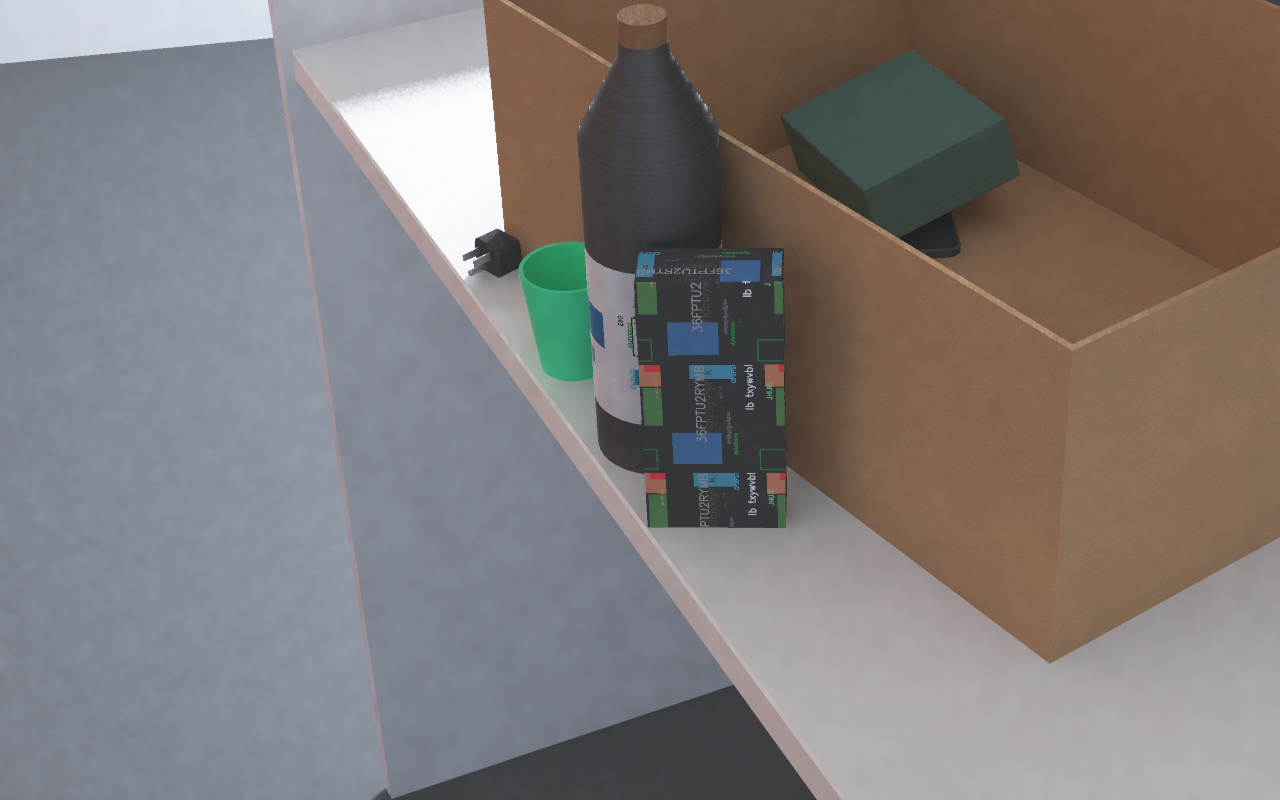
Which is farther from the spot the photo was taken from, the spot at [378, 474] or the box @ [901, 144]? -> spot at [378, 474]
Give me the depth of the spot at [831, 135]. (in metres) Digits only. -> 1.77
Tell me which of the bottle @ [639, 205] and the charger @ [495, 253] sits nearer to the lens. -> bottle
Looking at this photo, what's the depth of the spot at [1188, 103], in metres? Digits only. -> 1.66
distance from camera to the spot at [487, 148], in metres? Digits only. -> 1.91
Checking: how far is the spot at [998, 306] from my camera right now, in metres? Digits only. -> 1.27
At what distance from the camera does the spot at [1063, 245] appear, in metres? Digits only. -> 1.73
